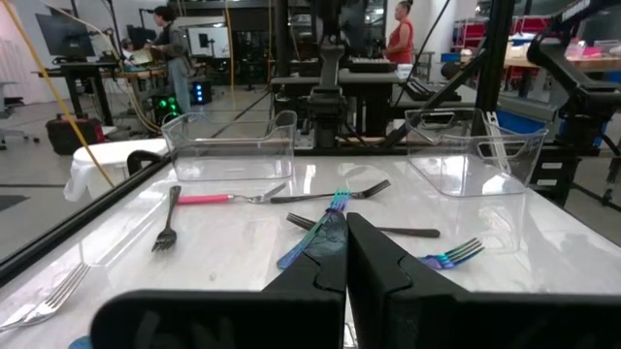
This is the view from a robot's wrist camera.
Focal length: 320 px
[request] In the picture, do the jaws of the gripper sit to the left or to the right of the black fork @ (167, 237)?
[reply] right
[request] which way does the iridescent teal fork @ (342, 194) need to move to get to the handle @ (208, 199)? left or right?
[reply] left
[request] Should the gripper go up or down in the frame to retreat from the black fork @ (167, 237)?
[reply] up
